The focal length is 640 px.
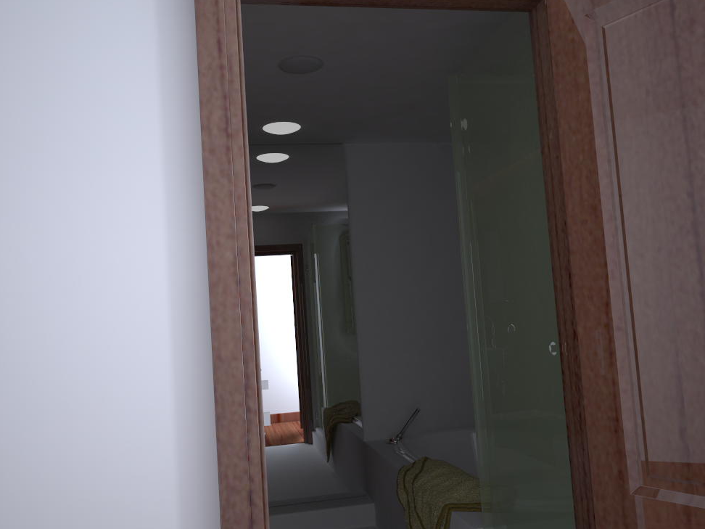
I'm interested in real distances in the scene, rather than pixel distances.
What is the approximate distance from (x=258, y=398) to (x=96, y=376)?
31 centimetres

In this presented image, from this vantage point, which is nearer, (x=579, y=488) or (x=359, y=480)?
(x=579, y=488)

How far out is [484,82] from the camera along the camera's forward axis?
6.95 feet

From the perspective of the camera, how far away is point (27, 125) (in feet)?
4.06

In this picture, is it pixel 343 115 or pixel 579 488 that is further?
pixel 343 115

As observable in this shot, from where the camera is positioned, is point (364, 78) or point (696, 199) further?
point (364, 78)

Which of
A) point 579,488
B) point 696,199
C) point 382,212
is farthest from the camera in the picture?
point 382,212

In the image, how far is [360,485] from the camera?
3.91m

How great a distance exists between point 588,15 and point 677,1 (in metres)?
0.19

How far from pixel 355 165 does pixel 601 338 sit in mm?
2948

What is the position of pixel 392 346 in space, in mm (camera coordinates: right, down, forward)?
(249, 517, 4054)

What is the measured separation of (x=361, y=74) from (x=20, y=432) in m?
2.24

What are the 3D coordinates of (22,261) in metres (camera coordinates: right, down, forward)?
(-0.62, -0.01, 1.21)

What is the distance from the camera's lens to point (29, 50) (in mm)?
1250

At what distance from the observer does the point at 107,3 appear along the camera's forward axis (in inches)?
50.8

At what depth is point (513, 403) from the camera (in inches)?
79.5

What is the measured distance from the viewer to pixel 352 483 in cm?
390

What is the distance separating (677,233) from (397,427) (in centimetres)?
302

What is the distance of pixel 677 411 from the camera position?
120cm

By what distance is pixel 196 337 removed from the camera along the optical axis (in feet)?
4.14

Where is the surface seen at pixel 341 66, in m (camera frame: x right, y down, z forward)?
(-0.05, -0.88, 2.86)

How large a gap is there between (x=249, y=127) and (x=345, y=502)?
226 cm

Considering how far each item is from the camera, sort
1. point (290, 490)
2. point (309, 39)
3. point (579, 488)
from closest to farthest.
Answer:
point (579, 488) → point (309, 39) → point (290, 490)
